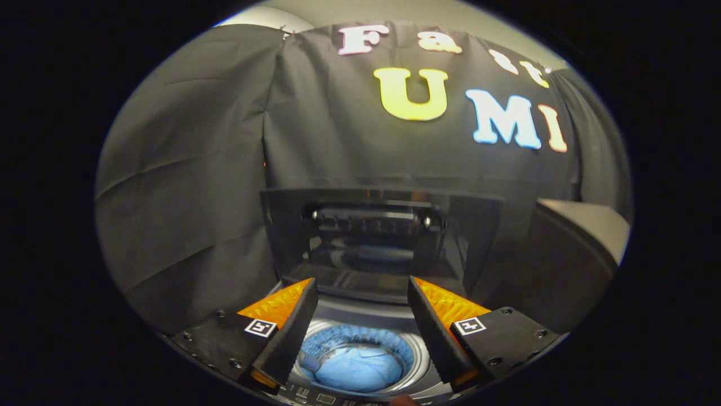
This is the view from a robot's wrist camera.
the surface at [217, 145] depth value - 17.1 inches
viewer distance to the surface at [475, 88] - 21.1 inches
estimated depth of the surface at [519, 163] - 22.9 inches
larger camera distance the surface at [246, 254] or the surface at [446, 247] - the surface at [246, 254]
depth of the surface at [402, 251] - 9.3 inches
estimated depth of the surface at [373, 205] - 9.0 inches
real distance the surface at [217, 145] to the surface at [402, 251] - 26.0 inches
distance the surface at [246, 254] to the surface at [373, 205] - 24.0 inches
